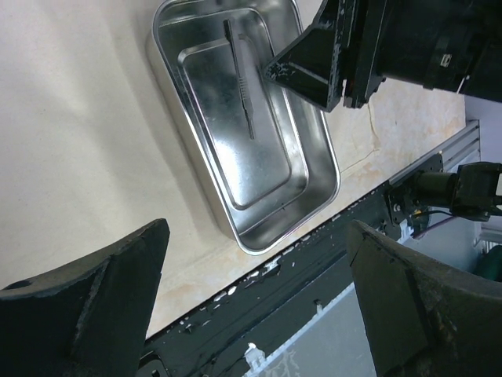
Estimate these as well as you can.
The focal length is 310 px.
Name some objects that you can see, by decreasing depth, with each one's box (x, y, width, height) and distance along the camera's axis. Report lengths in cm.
- silver metal tray: [147, 0, 193, 254]; 35.3 cm
- metal scalpel handle: [224, 18, 31, 122]; 31.6 cm

